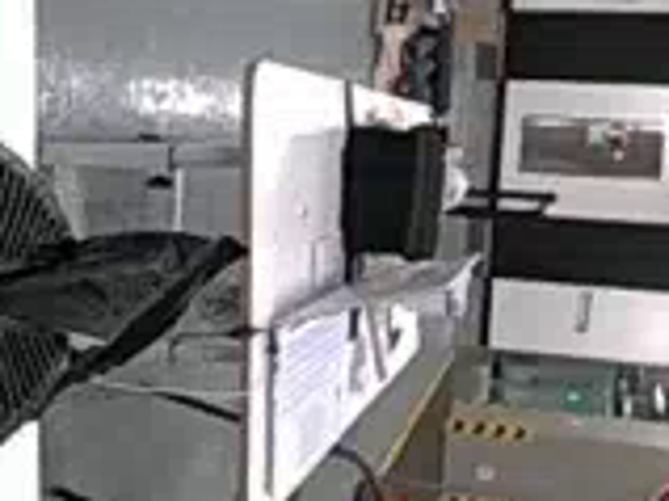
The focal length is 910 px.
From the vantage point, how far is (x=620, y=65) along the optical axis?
28.445 feet

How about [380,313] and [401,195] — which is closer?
[401,195]

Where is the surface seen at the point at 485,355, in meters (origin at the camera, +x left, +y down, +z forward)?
(-1.526, 1.064, 9.085)

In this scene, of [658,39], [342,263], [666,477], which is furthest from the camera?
[658,39]

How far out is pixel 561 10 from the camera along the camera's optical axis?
8.744m

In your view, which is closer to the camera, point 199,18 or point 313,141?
point 313,141

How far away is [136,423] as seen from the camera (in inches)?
94.97

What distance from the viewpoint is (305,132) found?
1.302 metres

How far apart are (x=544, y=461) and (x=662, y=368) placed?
6.452ft

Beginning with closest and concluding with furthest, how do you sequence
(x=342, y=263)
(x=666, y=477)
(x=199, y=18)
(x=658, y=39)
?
(x=342, y=263) < (x=199, y=18) < (x=666, y=477) < (x=658, y=39)

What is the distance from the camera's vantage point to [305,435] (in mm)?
1337

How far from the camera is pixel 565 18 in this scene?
344.68 inches

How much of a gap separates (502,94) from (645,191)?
65.50 inches

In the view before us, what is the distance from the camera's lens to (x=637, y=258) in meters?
8.787

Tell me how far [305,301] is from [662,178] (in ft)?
26.344

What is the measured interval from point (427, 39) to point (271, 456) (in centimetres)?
449.2

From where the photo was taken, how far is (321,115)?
1.375 m

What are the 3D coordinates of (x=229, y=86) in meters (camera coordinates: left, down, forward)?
(0.325, -0.509, 2.879)

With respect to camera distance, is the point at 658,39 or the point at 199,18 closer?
the point at 199,18

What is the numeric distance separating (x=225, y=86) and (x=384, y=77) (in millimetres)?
1842

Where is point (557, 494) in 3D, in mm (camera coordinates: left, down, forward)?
(-1898, 2081, 7599)

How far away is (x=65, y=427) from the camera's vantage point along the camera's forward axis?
2.112 meters

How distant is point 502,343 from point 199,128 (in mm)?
6908
